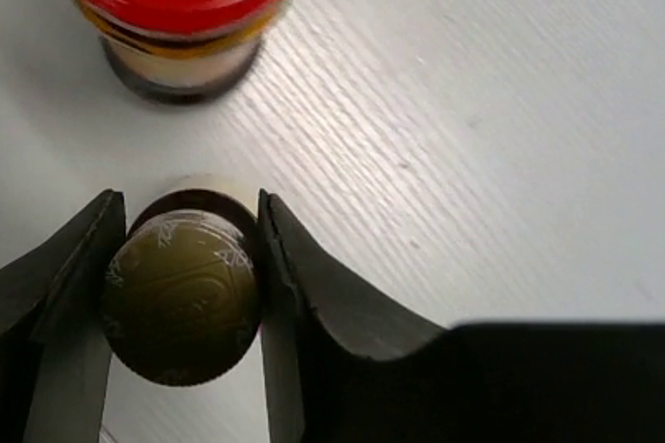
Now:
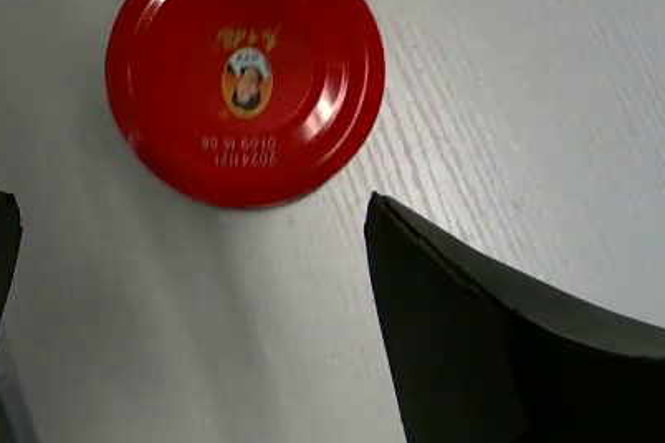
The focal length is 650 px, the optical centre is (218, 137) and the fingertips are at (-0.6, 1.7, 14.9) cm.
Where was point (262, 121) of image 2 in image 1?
out of view
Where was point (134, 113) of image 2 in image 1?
out of view
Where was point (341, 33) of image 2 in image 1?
out of view
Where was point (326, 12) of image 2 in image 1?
out of view
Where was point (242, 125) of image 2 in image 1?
out of view
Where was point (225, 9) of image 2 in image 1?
out of view
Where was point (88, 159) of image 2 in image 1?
[26, 107]
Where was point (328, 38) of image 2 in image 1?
out of view
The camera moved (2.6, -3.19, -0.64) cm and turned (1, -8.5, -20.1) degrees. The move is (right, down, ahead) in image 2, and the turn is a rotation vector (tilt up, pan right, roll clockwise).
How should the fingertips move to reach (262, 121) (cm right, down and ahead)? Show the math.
Same point in image 1: out of view, so can't triangulate
Estimated depth ≈ 14.8 cm
Right of the camera = (x − centre x) × depth / focal length = (262 − 218) × 14.8 / 650 = 1.0 cm
Down from the camera = (y − centre y) × depth / focal length = (121 − 137) × 14.8 / 650 = -0.4 cm
Offset = (right, down, depth) − fingertips = (1.0, -0.4, 14.8) − (-0.6, 1.7, 14.9) = (1.6, -2.1, -0.1) cm
Between the fingers? maybe
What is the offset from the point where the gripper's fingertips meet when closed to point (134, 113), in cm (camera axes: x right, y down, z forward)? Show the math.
Same point in image 1: out of view, so can't triangulate
Estimated depth ≈ 15.0 cm
Right of the camera = (x − centre x) × depth / focal length = (134 − 218) × 15.0 / 650 = -1.9 cm
Down from the camera = (y − centre y) × depth / focal length = (113 − 137) × 15.0 / 650 = -0.6 cm
Offset = (right, down, depth) − fingertips = (-1.9, -0.6, 15.0) − (-0.6, 1.7, 14.9) = (-1.3, -2.3, 0.1) cm
Between the fingers? no
